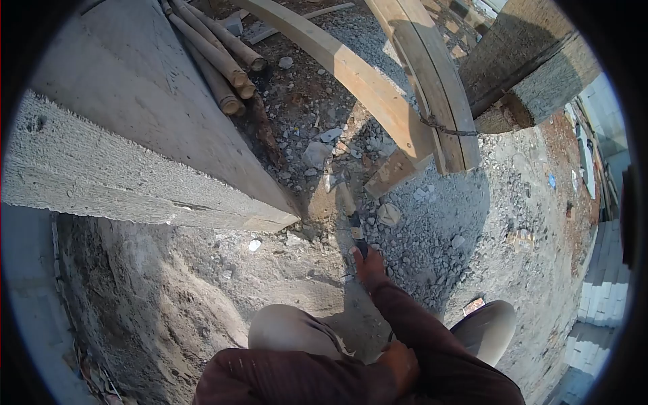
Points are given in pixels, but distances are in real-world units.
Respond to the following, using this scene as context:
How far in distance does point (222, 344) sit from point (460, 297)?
91.6cm

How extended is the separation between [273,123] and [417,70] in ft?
2.007

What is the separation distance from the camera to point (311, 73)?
63.1 cm

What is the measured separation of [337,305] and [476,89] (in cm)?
63.7

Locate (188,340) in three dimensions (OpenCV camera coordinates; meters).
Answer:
(-0.562, 0.524, 0.642)

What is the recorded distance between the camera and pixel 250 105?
2.207 ft

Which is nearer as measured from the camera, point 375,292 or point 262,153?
point 375,292

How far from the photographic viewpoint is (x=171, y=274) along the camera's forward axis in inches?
23.89

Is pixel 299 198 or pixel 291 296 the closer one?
pixel 291 296

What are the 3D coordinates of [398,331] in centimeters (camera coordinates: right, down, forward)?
(17.2, 24.7, 38.1)

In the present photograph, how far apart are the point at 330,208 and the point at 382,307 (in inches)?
13.43

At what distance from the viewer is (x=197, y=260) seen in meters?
0.601

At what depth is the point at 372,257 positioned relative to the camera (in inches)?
21.51

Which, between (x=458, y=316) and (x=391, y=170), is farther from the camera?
(x=458, y=316)

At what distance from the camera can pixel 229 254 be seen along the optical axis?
625 millimetres

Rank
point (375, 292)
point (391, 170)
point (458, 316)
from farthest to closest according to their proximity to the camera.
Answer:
1. point (458, 316)
2. point (375, 292)
3. point (391, 170)

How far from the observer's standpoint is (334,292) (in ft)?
2.041

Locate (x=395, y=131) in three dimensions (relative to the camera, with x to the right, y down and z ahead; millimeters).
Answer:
(121, -137, 295)

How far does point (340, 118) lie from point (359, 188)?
25.5cm

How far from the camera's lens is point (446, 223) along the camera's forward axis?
2.099 ft

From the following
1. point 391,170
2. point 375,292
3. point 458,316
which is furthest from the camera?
point 458,316

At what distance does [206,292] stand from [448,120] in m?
0.790

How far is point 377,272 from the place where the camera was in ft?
1.661
